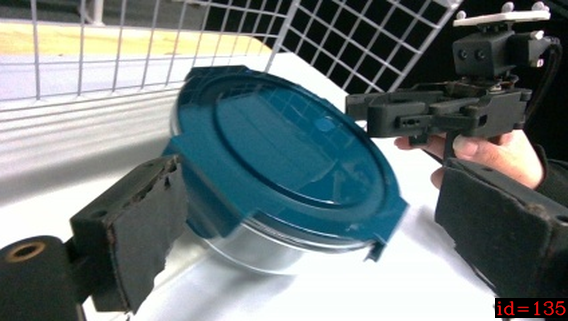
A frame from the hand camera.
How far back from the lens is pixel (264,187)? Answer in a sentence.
Pixel (264,187) sits about 5.7 inches away.
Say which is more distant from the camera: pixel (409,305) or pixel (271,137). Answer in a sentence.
Pixel (409,305) is the more distant one.
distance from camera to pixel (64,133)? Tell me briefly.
Approximately 7.5 inches.
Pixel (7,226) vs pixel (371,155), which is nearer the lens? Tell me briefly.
Should be pixel (7,226).
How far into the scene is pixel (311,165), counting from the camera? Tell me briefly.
Around 7.0 inches.
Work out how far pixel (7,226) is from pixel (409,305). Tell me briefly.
Close to 10.5 inches.
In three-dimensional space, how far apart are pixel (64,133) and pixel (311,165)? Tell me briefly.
approx 6.5 inches
